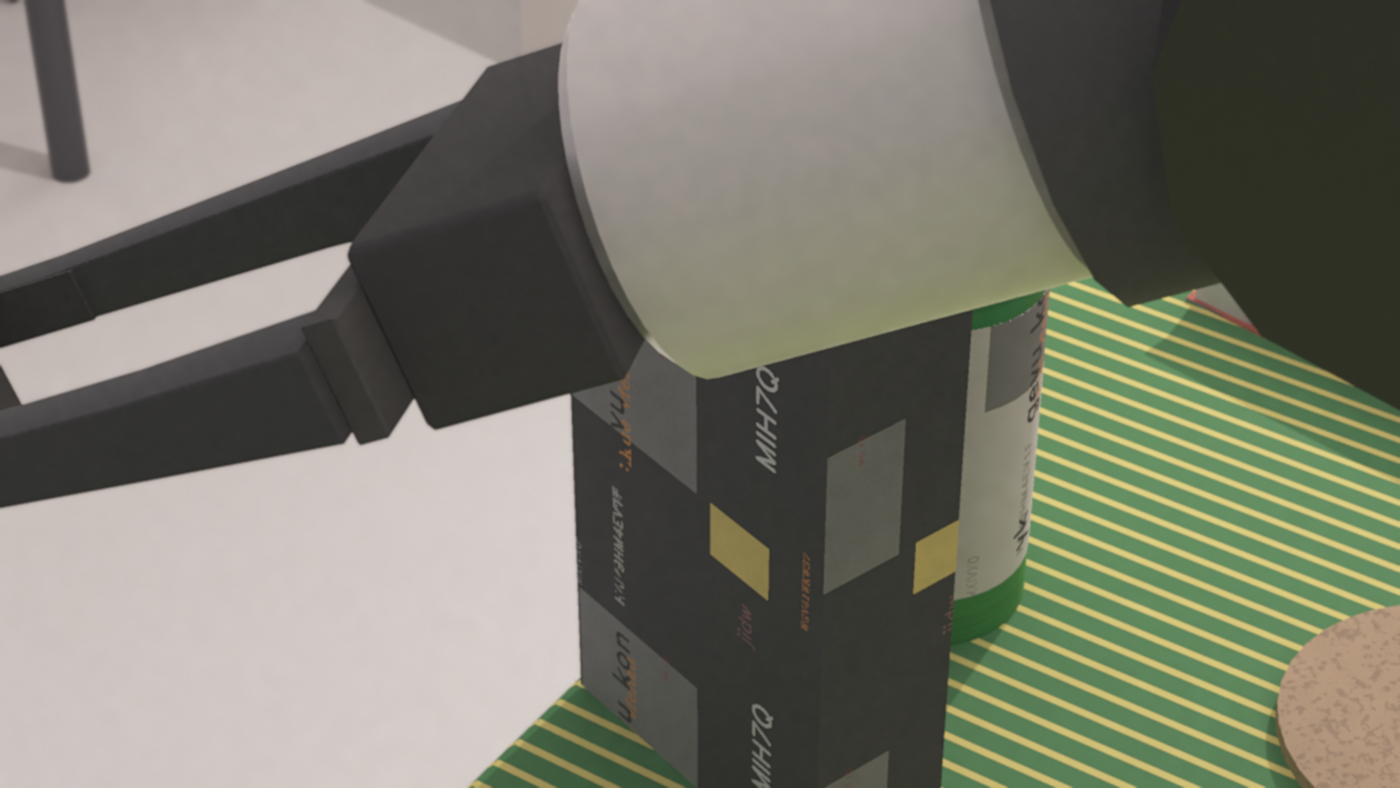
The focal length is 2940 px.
How far from the surface at (599, 705) is the surface at (135, 121)?

Best guess: 153.8 cm.

Can you tell how far the surface at (599, 705) is from the camera?

The depth is 70.1 cm.

quick check: the surface at (135, 121) or the surface at (953, 670) closer to cam?

The surface at (953, 670) is closest.

The surface at (839, 611) is how far from the surface at (1303, 527)?

Estimated: 19.5 cm.

Next: the surface at (1303, 527) or the surface at (1260, 314), which is closer to the camera?

The surface at (1260, 314) is the nearer one.

Depth of the surface at (976, 389) from the viewer?

Its depth is about 67.1 cm.

Compute the depth of the surface at (839, 611) in camera coordinates.

That's 60.5 cm.

Tell me the distance between the surface at (953, 670) and the surface at (1260, 314).

About 32.2 cm, straight-line.

